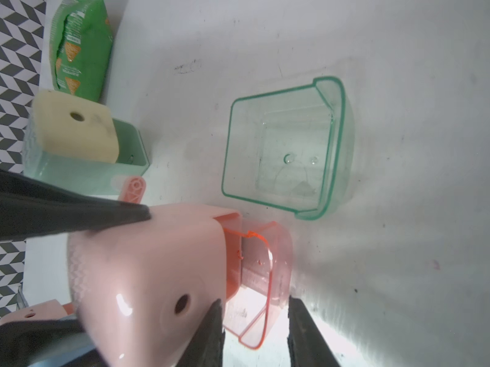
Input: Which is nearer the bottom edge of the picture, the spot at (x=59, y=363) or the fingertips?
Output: The spot at (x=59, y=363).
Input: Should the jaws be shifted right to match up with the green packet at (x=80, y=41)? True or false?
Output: False.
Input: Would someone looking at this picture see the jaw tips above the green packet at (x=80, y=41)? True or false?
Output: False.
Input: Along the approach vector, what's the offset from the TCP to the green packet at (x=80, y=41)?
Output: 22.2 centimetres.
